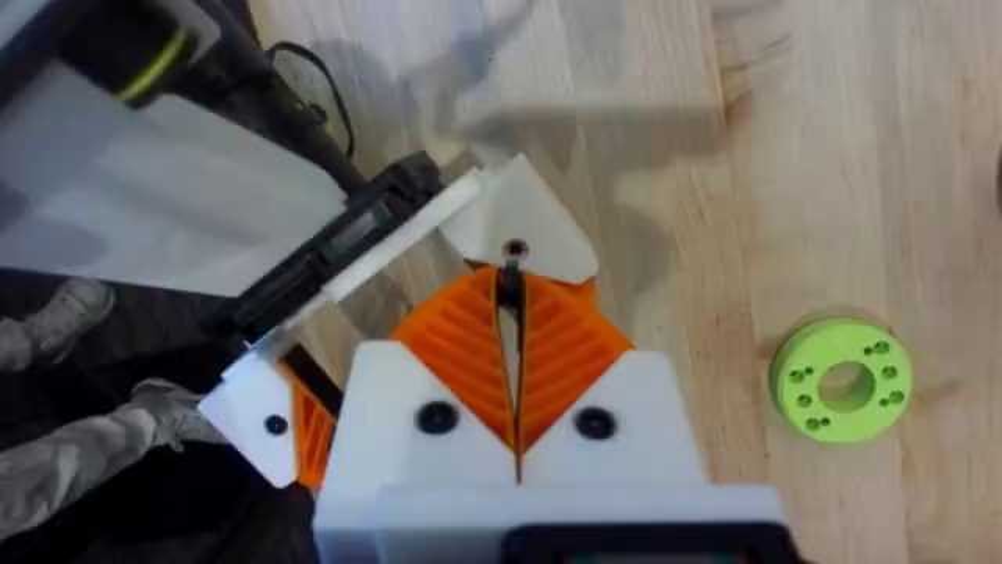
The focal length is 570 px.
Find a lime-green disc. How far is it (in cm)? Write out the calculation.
Pixel: (850, 417)
Opposite edges: (771, 380), (911, 380)
Size in the image = 911 - 771 = 140 px
Actual size ~ 9.0 cm
Distance from the camera = focal length * actual size / size in the image = 570 * 9.0 / 140 = 36.6 cm
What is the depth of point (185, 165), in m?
0.149
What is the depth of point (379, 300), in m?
0.417
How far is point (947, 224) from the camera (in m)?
0.377
